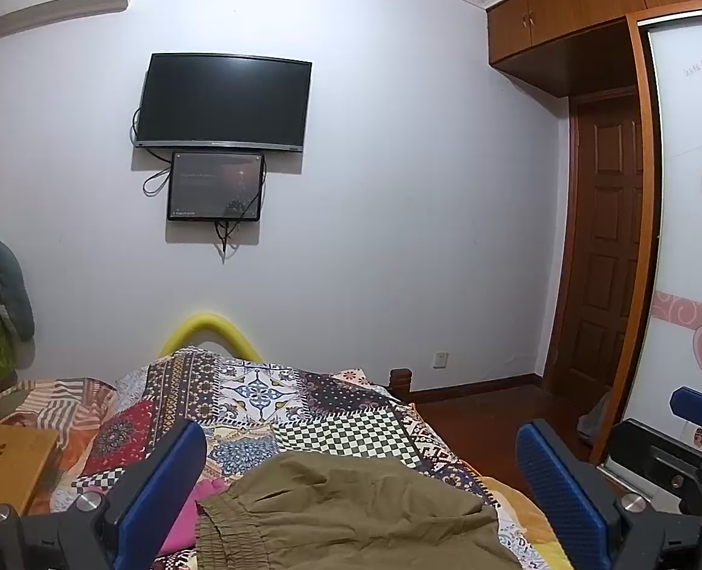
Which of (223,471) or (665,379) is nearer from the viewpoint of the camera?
(223,471)

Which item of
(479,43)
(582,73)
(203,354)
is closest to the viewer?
(203,354)

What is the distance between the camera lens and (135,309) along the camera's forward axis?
1.457 m

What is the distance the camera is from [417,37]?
1.699 meters

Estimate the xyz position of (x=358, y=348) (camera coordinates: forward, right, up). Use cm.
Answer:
(186.9, 3.5, -31.6)

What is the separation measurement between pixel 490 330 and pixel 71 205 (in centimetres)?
235.3

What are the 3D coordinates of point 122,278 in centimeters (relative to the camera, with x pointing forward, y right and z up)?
(141.8, -99.8, 4.7)

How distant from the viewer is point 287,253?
166.7 cm

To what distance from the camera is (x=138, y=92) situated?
4.278 feet

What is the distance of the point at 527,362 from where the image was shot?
2.362 meters

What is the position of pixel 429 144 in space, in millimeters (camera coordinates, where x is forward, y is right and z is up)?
(1824, 403, 735)

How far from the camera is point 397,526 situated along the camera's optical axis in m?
0.415

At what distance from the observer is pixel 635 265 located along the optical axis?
64.08 inches

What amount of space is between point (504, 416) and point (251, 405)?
167.3 centimetres

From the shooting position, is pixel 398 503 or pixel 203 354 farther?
pixel 203 354

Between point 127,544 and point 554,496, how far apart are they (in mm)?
111

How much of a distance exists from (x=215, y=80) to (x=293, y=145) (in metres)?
0.464

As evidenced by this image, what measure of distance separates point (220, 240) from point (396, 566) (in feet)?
4.767

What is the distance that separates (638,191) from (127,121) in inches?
101.94

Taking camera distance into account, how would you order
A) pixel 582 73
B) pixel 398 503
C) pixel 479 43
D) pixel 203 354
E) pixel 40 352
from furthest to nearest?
pixel 479 43 > pixel 582 73 > pixel 40 352 > pixel 203 354 > pixel 398 503

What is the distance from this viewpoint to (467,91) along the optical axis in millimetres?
1854

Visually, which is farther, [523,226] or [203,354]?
[523,226]

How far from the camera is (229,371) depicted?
86.3 centimetres
